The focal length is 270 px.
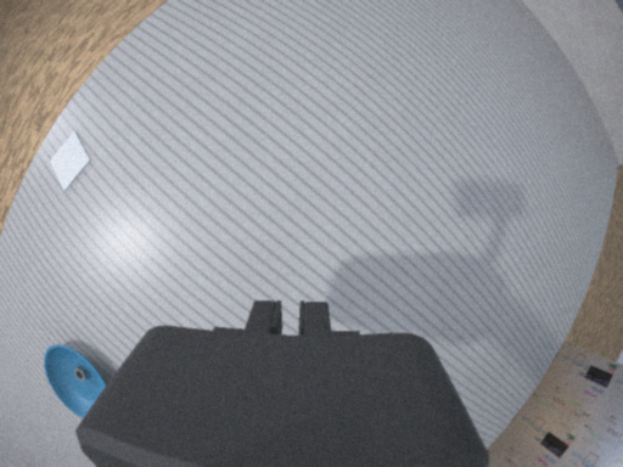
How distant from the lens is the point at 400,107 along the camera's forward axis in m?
0.246

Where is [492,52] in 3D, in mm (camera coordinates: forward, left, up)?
(265, -258, 258)

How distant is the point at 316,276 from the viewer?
0.787ft

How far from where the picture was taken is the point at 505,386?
0.291 m

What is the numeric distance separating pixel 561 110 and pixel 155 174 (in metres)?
0.606

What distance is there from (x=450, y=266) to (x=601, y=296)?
2.665 m

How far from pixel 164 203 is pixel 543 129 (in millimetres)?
504

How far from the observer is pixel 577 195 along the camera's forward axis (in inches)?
11.94

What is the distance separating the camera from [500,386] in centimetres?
28.9

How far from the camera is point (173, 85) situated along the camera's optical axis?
212mm

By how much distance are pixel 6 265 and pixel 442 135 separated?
547 millimetres

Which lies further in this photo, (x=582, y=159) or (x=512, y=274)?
(x=582, y=159)

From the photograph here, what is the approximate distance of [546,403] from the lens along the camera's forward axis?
0.747m

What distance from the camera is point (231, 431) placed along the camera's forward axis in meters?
0.049

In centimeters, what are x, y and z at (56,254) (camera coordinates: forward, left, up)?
(19.8, 27.1, -2.3)

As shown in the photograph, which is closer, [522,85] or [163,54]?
[163,54]

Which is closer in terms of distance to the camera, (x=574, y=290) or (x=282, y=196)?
(x=282, y=196)
